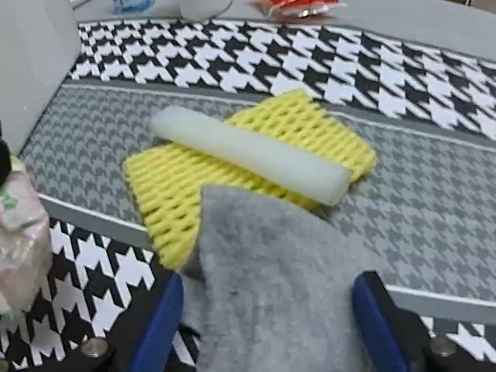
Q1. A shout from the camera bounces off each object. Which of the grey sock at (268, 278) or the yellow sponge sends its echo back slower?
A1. The yellow sponge.

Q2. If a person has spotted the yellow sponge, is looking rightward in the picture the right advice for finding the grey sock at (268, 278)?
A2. Yes.

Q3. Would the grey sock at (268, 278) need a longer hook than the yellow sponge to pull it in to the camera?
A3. No.

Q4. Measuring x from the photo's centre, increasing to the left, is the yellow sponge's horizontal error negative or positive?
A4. Positive.

